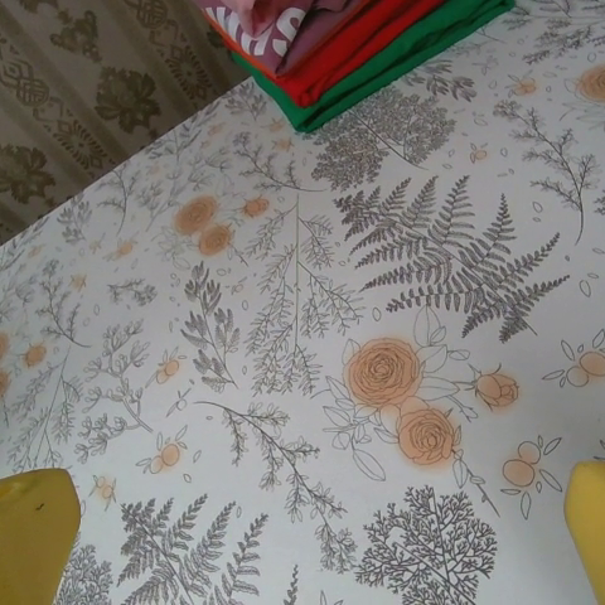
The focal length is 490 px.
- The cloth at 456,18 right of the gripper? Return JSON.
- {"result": true}
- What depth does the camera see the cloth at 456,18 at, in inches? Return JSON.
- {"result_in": 15}
